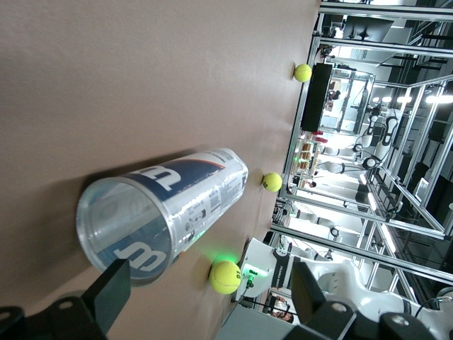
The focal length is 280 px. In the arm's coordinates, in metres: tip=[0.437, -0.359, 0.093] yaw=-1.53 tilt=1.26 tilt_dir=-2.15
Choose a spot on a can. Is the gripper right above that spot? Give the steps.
Can: pixel (163, 212)
Going straight down, the gripper lands at: (88, 233)
Offset right in the picture ≈ 0.024 m
Offset up in the picture ≈ 0.017 m
Picture right, in the arm's axes = (cos(yaw), sin(yaw)) = (cos(-1.53), sin(-1.53)) = (0.041, -0.999)
Picture up, in the arm's axes = (-sin(yaw), cos(yaw)) = (0.999, 0.041)
Move = offset right · picture right + offset up · picture up = 0.024 · (0.041, -0.999) + 0.017 · (0.999, 0.041) = (0.018, -0.023) m
New position = tip + move = (0.437, -0.359) + (0.018, -0.023) = (0.455, -0.382) m
Length of the move = √(0.018² + (-0.023)²) = 0.029 m
Lined up (within 0.02 m)? 0.029 ≥ 0.02, so no
